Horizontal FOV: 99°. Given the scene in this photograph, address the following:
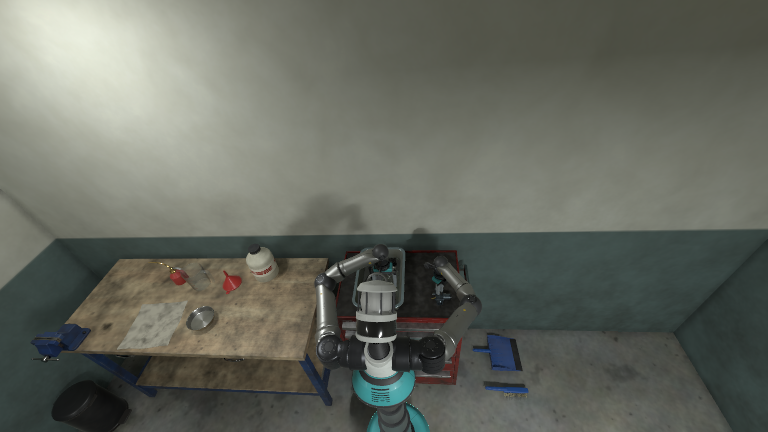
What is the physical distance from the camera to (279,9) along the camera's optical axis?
119.8 centimetres

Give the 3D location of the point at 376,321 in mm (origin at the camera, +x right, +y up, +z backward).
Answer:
(-23, -329, -1025)

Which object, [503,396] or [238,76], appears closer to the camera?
[238,76]

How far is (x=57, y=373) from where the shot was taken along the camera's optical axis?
221.3 centimetres

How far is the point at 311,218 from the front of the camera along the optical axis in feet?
6.283

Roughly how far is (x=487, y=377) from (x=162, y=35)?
8.776 ft

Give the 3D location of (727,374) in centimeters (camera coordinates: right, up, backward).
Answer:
(210.9, -97.3, -202.0)

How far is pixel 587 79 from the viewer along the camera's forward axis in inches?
50.59

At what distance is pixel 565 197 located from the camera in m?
1.680

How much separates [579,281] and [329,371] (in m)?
1.783

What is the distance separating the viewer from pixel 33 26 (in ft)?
4.265

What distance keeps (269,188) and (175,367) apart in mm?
1623

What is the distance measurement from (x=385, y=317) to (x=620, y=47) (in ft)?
4.201

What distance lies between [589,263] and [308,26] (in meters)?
1.988

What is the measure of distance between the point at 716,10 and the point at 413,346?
1529 mm

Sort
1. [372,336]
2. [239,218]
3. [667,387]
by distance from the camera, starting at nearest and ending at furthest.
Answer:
[372,336], [239,218], [667,387]

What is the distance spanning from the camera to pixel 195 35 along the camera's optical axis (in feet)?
4.197

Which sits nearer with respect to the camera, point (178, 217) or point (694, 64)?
point (694, 64)

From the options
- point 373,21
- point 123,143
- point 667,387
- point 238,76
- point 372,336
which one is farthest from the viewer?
point 667,387

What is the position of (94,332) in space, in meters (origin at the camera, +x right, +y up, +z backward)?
(-1.649, -0.664, -1.874)

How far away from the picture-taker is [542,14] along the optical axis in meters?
1.150

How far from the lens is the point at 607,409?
2.135 metres

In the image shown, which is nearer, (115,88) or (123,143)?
(115,88)
